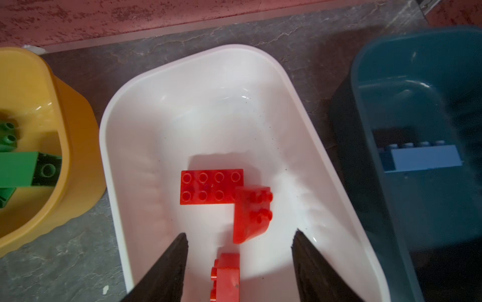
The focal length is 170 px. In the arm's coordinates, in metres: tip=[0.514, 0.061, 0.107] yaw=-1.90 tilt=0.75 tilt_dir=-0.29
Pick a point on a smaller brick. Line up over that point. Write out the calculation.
Smaller brick: pixel (251, 214)
Where the gripper would land: (238, 228)
Error right in the image ~ 0.011 m
Error up in the image ~ 0.010 m
Image right, in the arm's axes = (cos(yaw), sin(yaw)) = (cos(-1.90), sin(-1.90)) = (-0.323, -0.946)
Image up, in the arm's axes = (-sin(yaw), cos(yaw)) = (0.946, -0.323)
Move = error right * image right + error up * image up = 0.011 * (-0.323, -0.946) + 0.010 * (0.946, -0.323) = (0.006, -0.014) m
New position = tip + move = (0.514, 0.061) + (0.006, -0.014) = (0.520, 0.047) m
Distance to move = sqrt(0.006**2 + (-0.014)**2) = 0.015 m
Lined up already (within 0.02 m)? 0.015 < 0.02, so yes
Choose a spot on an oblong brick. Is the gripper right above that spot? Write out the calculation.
Oblong brick: pixel (211, 187)
Where the gripper would land: (238, 228)
Error right in the image ~ -0.027 m
Error up in the image ~ 0.033 m
Image right, in the arm's axes = (cos(yaw), sin(yaw)) = (cos(-1.90), sin(-1.90)) = (-0.323, -0.946)
Image up, in the arm's axes = (-sin(yaw), cos(yaw)) = (0.946, -0.323)
Move = error right * image right + error up * image up = -0.027 * (-0.323, -0.946) + 0.033 * (0.946, -0.323) = (0.040, 0.015) m
New position = tip + move = (0.514, 0.061) + (0.040, 0.015) = (0.554, 0.076) m
Distance to move = sqrt(0.040**2 + 0.015**2) = 0.043 m
Lined up (within 0.02 m)? 0.043 >= 0.02, so no
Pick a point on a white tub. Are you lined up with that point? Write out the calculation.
White tub: pixel (156, 117)
Where the gripper would land: (238, 228)
Error right in the image ~ -0.087 m
Error up in the image ~ 0.100 m
Image right, in the arm's axes = (cos(yaw), sin(yaw)) = (cos(-1.90), sin(-1.90)) = (-0.323, -0.946)
Image up, in the arm's axes = (-sin(yaw), cos(yaw)) = (0.946, -0.323)
Move = error right * image right + error up * image up = -0.087 * (-0.323, -0.946) + 0.100 * (0.946, -0.323) = (0.123, 0.050) m
New position = tip + move = (0.514, 0.061) + (0.123, 0.050) = (0.637, 0.111) m
Distance to move = sqrt(0.123**2 + 0.050**2) = 0.133 m
Lined up (within 0.02 m)? 0.133 >= 0.02, so no
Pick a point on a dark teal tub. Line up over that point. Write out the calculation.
Dark teal tub: pixel (365, 78)
Where the gripper would land: (238, 228)
Error right in the image ~ 0.149 m
Error up in the image ~ 0.148 m
Image right, in the arm's axes = (cos(yaw), sin(yaw)) = (cos(-1.90), sin(-1.90)) = (-0.323, -0.946)
Image up, in the arm's axes = (-sin(yaw), cos(yaw)) = (0.946, -0.323)
Move = error right * image right + error up * image up = 0.149 * (-0.323, -0.946) + 0.148 * (0.946, -0.323) = (0.092, -0.189) m
New position = tip + move = (0.514, 0.061) + (0.092, -0.189) = (0.606, -0.128) m
Distance to move = sqrt(0.092**2 + (-0.189)**2) = 0.210 m
Lined up already (within 0.02 m)? 0.210 >= 0.02, so no
